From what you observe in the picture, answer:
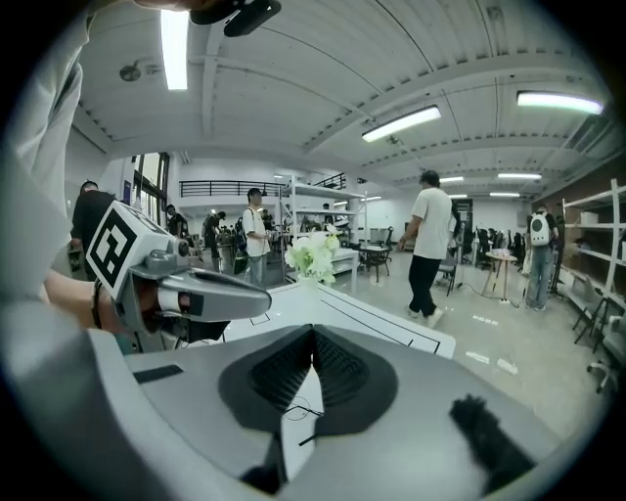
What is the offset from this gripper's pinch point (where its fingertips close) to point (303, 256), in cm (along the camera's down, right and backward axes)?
(-3.9, -2.1, -23.5)

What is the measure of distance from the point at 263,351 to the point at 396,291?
2890 mm

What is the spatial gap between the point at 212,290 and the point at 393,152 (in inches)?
165.65

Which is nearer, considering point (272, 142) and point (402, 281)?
point (272, 142)

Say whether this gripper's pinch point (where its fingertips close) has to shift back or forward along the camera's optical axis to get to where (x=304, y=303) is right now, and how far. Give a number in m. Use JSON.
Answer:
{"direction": "forward", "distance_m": 0.294}

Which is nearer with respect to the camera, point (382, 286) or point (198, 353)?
point (198, 353)

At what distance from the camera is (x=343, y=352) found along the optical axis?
0.065 meters

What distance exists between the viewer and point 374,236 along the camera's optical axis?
17.663 feet

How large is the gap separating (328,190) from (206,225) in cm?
328.2

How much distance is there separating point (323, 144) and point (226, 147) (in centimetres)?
176.0

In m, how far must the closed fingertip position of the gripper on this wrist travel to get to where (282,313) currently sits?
0.514

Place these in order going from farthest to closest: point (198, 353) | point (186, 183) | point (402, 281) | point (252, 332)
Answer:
point (186, 183)
point (402, 281)
point (252, 332)
point (198, 353)

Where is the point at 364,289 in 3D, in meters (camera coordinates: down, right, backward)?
(0.724, 0.916, -2.636)

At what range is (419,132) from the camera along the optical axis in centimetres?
196.9

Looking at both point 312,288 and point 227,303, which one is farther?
point 312,288

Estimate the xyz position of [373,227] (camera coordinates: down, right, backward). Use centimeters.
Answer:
(-91.0, 224.9, -547.7)

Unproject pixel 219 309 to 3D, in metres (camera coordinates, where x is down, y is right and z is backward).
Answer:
(0.052, -0.084, -0.110)

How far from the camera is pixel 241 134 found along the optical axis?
2028 mm

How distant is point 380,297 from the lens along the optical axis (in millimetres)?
2263

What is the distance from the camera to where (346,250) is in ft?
7.521

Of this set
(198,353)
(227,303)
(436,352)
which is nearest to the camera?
(198,353)

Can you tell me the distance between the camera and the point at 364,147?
282.4cm

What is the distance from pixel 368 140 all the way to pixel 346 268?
2570 mm

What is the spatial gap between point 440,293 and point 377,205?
4.045 metres

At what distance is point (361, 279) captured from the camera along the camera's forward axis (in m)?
3.119

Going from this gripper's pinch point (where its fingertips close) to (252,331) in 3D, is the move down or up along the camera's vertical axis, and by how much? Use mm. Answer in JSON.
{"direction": "down", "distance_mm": 224}

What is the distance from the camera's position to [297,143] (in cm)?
265.4
